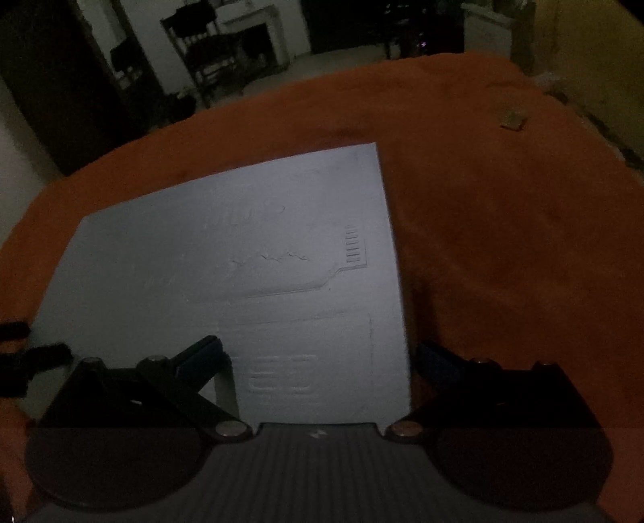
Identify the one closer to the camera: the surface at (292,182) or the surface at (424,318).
surface at (292,182)
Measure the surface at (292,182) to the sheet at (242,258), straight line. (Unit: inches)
2.2
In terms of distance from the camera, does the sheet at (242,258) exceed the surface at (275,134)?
No
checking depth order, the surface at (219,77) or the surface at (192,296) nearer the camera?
surface at (192,296)
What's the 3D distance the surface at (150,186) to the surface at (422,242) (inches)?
20.2
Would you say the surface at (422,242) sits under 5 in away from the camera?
No
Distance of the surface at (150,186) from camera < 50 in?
Yes
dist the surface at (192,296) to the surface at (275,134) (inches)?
16.9
